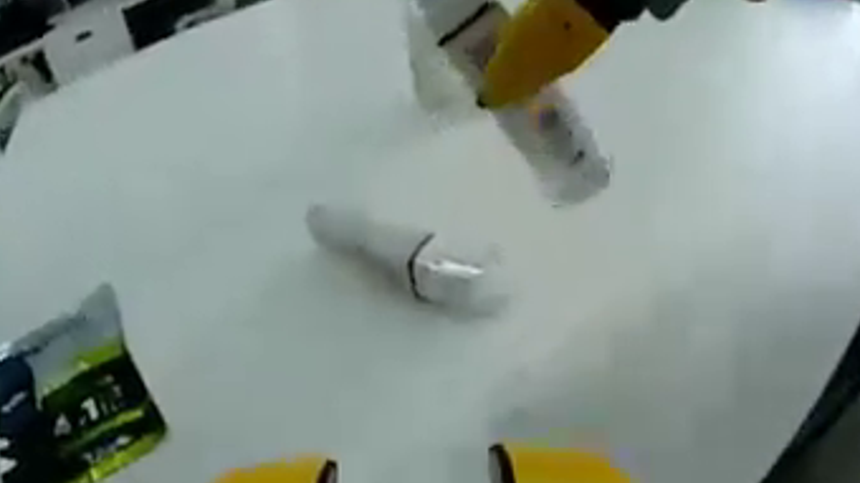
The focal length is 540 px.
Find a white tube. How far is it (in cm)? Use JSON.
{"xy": [448, 279], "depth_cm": 27.7}
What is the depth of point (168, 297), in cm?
32.6
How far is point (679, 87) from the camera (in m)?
0.457
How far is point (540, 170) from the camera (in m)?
0.197
